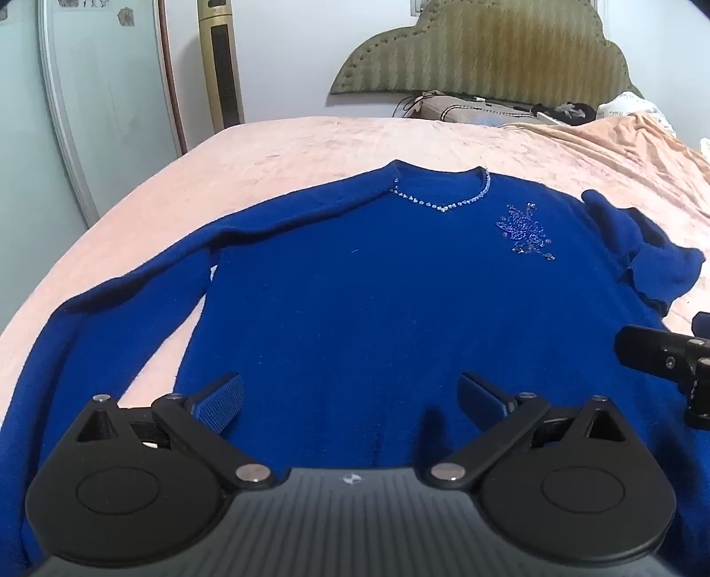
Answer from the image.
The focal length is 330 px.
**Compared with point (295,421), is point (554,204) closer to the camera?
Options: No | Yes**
No

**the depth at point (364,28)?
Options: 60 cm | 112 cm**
112 cm

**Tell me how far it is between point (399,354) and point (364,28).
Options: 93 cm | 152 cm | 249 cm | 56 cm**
152 cm

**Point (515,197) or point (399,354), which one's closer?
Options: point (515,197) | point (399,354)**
point (399,354)

